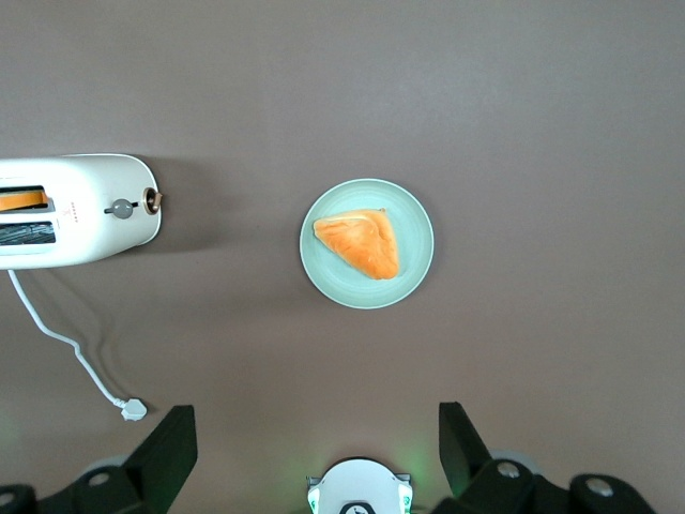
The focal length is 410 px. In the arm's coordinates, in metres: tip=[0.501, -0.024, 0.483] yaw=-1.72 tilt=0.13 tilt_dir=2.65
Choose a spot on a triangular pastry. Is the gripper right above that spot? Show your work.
Triangular pastry: at (361, 241)
Where the gripper would land: (355, 216)
Offset right in the picture ≈ 0.009 m
Offset up in the picture ≈ -0.034 m
Picture right, in the arm's axes = (cos(yaw), sin(yaw)) = (cos(-1.72), sin(-1.72)) = (-0.149, -0.989)
Picture up, in the arm's axes = (-sin(yaw), cos(yaw)) = (0.989, -0.149)
Move = offset right × picture right + offset up × picture up = 0.009 × (-0.149, -0.989) + (-0.034) × (0.989, -0.149) = (-0.035, -0.004) m
Goal = tip + move = (0.501, -0.024) + (-0.035, -0.004) = (0.466, -0.028) m
Length of the move = √((-0.035)² + (-0.004)²) = 0.035 m
Lined up (within 0.02 m)? 0.035 ≥ 0.02, so no
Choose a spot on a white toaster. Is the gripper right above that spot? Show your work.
White toaster: at (80, 209)
Where the gripper would land: (355, 216)
Offset right in the picture ≈ -0.313 m
Offset up in the picture ≈ 0.034 m
Picture right, in the arm's axes = (cos(yaw), sin(yaw)) = (cos(-1.72), sin(-1.72)) = (-0.149, -0.989)
Picture up, in the arm's axes = (-sin(yaw), cos(yaw)) = (0.989, -0.149)
Move = offset right × picture right + offset up × picture up = -0.313 × (-0.149, -0.989) + 0.034 × (0.989, -0.149) = (0.080, 0.304) m
Goal = tip + move = (0.501, -0.024) + (0.080, 0.304) = (0.581, 0.280) m
Length of the move = √(0.080² + 0.304²) = 0.314 m
Lined up (within 0.02 m)? 0.314 ≥ 0.02, so no
